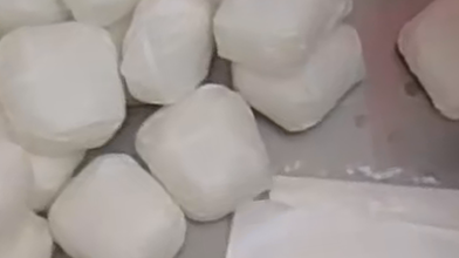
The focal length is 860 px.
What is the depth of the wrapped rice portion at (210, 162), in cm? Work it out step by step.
Edge pixels: (159, 108), (231, 214)
Physical size ≈ 8.5 cm
Size in the image = sqrt((231 - 159)^2 + (214 - 108)^2) = 128 px
Depth = focal length * physical size / size in the image = 860 * 8.5 / 128 = 57.1 cm
